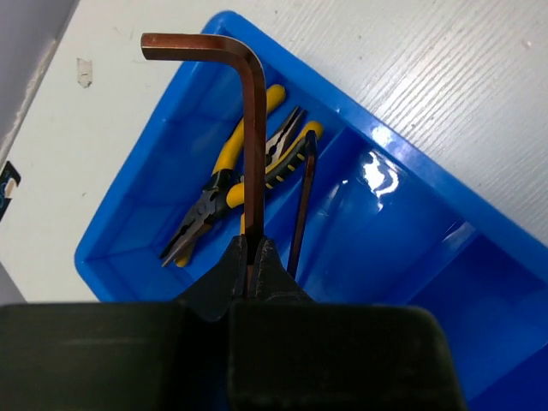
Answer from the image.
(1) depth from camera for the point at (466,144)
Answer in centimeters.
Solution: 20.8 cm
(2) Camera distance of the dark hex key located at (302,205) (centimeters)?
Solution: 19.7 cm
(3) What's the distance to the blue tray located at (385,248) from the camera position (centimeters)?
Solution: 22.7 cm
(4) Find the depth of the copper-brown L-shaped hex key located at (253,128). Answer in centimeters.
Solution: 11.6 cm
